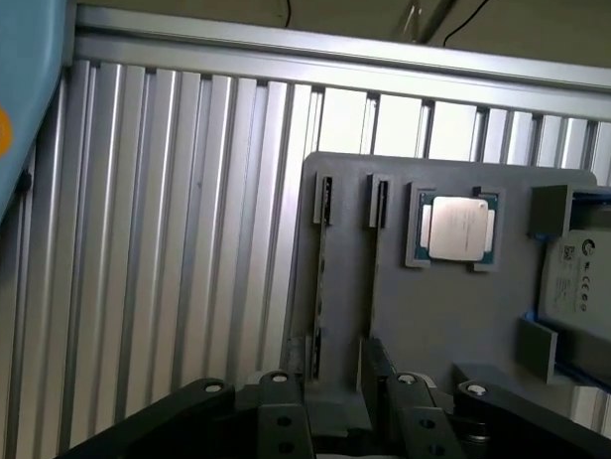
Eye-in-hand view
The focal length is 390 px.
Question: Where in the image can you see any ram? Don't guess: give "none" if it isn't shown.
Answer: (318, 282)

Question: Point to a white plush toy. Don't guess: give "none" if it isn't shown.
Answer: none

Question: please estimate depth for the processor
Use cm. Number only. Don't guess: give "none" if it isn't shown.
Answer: 26.3

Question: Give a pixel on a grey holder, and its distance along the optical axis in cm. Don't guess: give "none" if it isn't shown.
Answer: (452, 322), 27.9cm

